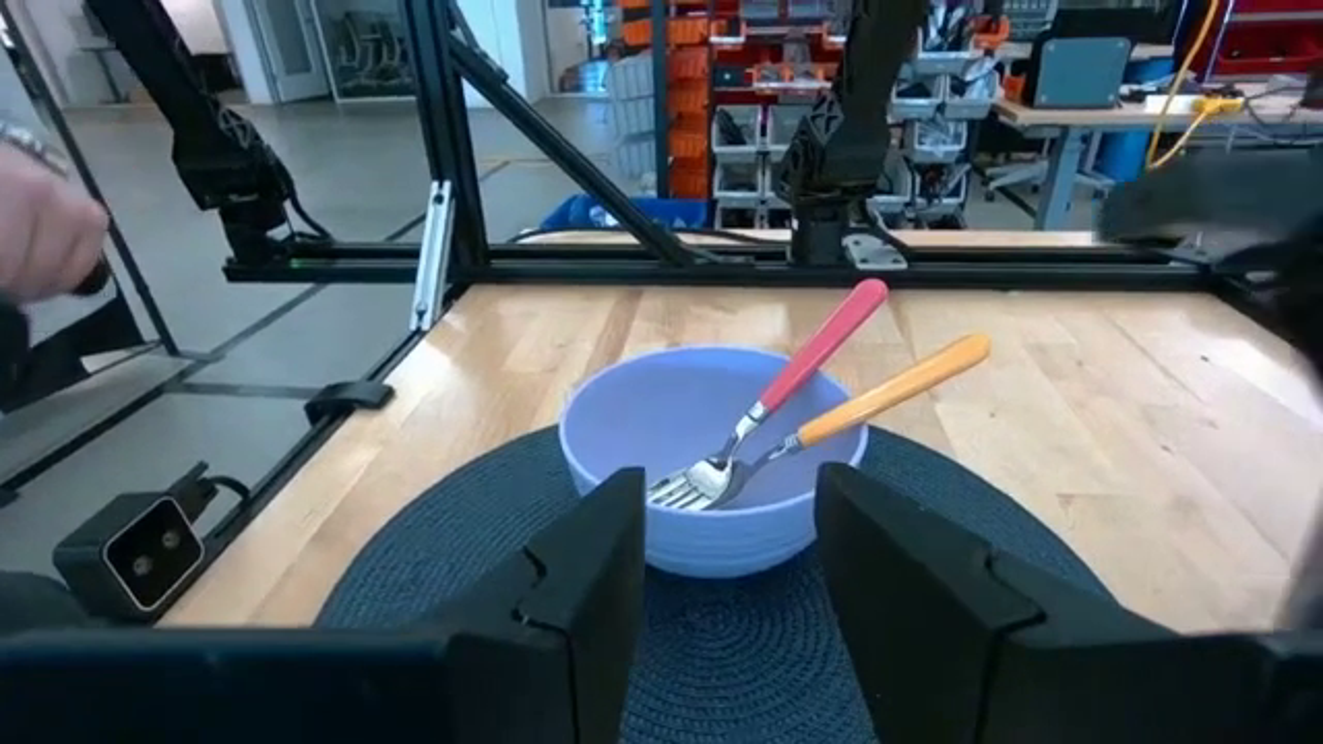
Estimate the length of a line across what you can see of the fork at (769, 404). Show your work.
Real size ≈ 14.7 cm
Edges: (689, 483), (887, 289)
Apparent size = √((887 - 689)² + (483 - 289)²) = 277 px
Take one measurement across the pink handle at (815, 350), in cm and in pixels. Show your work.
Real size ≈ 9.1 cm
Edges: (763, 405), (882, 281)
Apparent size = √((882 - 763)² + (405 - 281)²) = 172 px
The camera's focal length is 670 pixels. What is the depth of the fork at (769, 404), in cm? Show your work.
Distance = focal length × real size / apparent size = 670 × 14.7 / 277 = 35.6 cm
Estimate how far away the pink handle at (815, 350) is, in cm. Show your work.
Distance = focal length × real size / apparent size = 670 × 9.1 / 172 = 35.4 cm
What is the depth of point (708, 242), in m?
0.793
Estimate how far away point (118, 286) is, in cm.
227.7
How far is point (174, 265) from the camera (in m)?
3.276
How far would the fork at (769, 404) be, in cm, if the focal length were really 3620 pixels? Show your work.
Distance = focal length × real size / apparent size = 3620 × 14.7 / 277 = 192.1 cm
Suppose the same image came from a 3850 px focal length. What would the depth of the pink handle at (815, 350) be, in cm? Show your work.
Distance = focal length × real size / apparent size = 3850 × 9.1 / 172 = 203.7 cm
